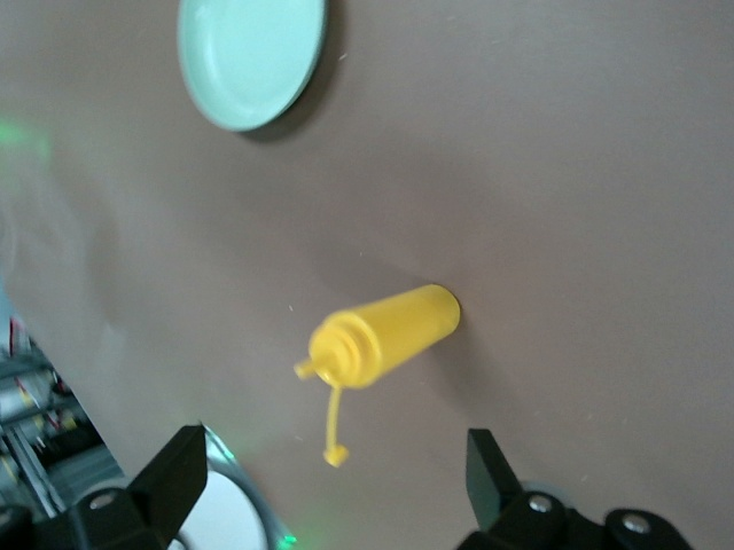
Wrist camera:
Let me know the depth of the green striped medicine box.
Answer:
I can't find the green striped medicine box in this picture.
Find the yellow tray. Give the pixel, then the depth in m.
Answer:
I don't see the yellow tray anywhere in the frame.
Where in the image do you see the yellow bottle, and how far from the camera (in m)?
Answer:
[384, 337], 0.271 m
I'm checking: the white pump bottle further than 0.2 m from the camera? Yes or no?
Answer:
There isn't a white pump bottle in this view.
